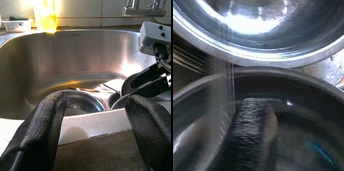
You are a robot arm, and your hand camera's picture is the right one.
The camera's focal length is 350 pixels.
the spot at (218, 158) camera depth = 2.7 in
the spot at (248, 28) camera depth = 9.2 in
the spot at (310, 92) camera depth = 8.1 in
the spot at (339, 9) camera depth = 9.1 in
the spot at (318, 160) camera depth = 8.6 in
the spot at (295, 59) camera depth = 8.0 in
